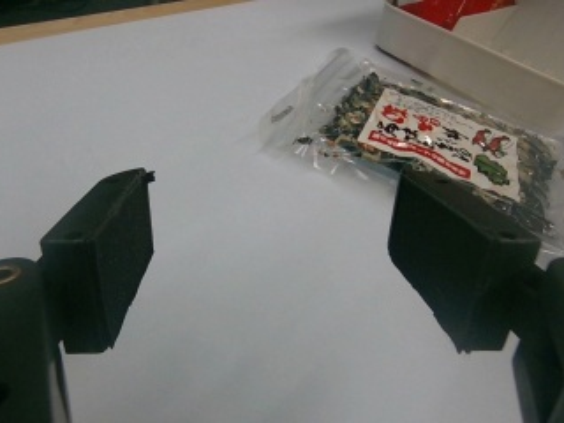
Could you check if the surface at (212, 182) is closer to the camera than 12 cm?
no

Which is farther from the spot the photo was taken from, the surface at (108, 23) or the surface at (145, 323)?
the surface at (108, 23)

Out of the surface at (517, 27) and the surface at (489, 122), which is closer in?
the surface at (489, 122)

Measure how far the surface at (489, 122) and the surface at (517, 27) are from each other.
~18.4 cm

Not the pixel distance, the real one: how far is the surface at (212, 182) from the surface at (446, 252)?
~18.8 cm

